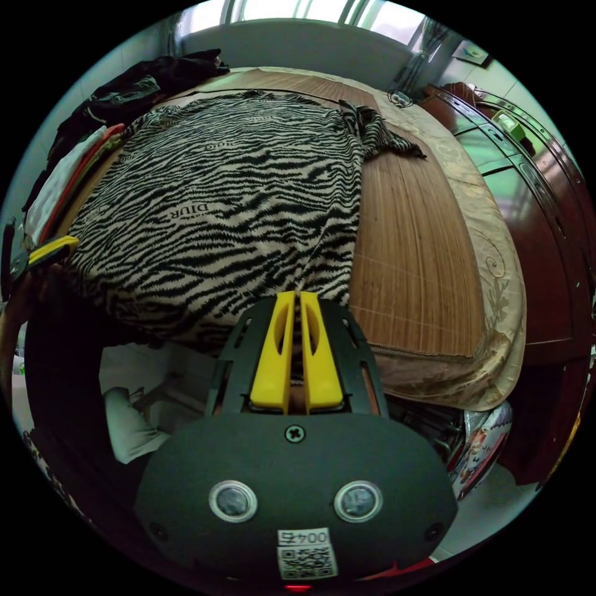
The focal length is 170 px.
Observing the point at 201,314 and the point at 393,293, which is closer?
the point at 201,314

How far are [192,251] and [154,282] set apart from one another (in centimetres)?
5.8

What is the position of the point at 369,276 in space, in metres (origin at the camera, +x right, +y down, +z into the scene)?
(0.089, -0.035, 0.211)

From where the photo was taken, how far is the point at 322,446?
0.137 ft

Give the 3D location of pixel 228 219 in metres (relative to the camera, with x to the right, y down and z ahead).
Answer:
(-0.087, -0.104, 0.189)

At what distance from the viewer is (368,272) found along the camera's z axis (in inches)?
8.36

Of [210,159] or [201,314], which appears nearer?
[201,314]

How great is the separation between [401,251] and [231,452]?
0.938ft

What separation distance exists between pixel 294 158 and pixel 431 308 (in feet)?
1.062

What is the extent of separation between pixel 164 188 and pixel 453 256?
1.701 feet

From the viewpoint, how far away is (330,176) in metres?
0.232

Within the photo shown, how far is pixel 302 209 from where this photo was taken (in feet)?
0.681

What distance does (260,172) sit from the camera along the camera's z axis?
0.699 ft

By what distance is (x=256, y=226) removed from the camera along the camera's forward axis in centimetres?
19.2

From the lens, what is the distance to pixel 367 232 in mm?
227

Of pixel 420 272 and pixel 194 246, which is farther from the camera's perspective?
pixel 420 272

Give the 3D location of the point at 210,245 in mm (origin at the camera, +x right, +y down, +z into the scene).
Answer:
(-102, -67, 178)

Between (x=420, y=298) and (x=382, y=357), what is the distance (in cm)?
10.5

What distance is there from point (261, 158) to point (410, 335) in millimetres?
348

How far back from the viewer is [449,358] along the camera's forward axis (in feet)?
0.657

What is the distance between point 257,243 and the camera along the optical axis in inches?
7.31
